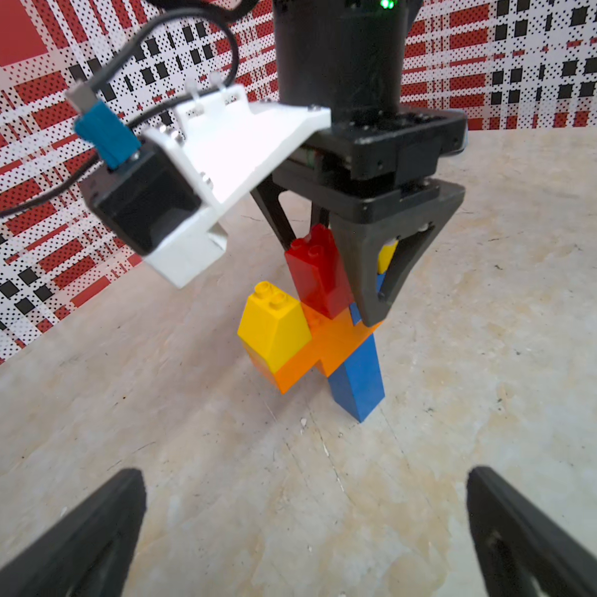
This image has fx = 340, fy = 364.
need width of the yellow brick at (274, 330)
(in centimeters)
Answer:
about 3.9 cm
